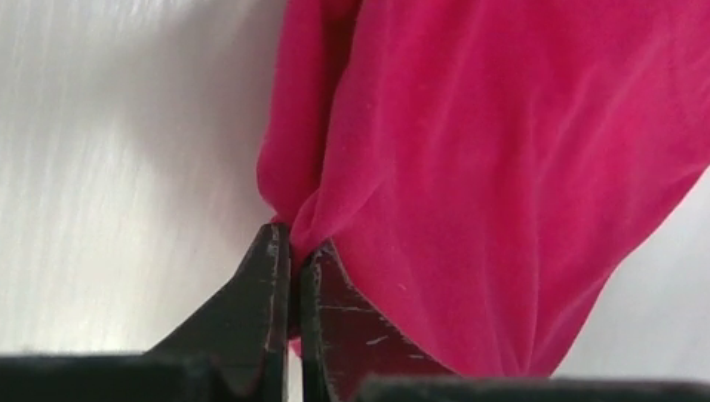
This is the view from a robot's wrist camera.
<question>The surface at (x=252, y=202) nearer to the lens than the surface at (x=636, y=353)?</question>
<answer>yes</answer>
<question>What's the distance to the surface at (x=31, y=180) from the camera position? (in millimetres) Tell me briefly.</question>
<answer>Roughly 157 mm.</answer>
<question>Along the viewing direction, how far away is the surface at (x=571, y=278)? (in millimetres) Tell me briefly.</question>
<answer>285 mm, roughly.</answer>
<question>Find the depth of the surface at (x=43, y=321). (in millimetres) Tell me briefly.</question>
<answer>Around 178 mm.</answer>
<question>Of the two, the surface at (x=525, y=365) and the surface at (x=283, y=97), which is closest to the camera? Tell me briefly.</question>
<answer>Should be the surface at (x=283, y=97).</answer>
